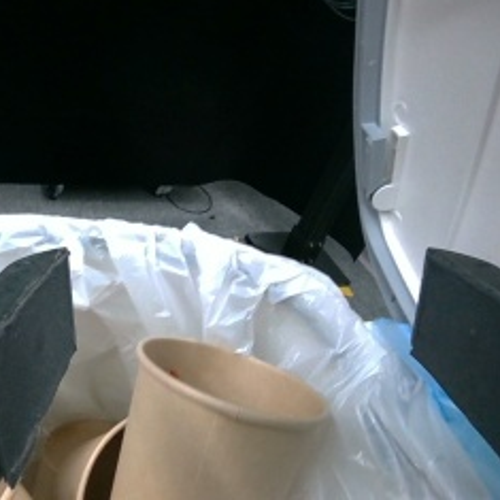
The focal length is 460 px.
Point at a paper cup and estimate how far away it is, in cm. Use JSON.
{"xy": [226, 415], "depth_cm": 13.5}
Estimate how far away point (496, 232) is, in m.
0.132
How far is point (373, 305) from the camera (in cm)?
160.1
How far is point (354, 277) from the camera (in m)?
1.694
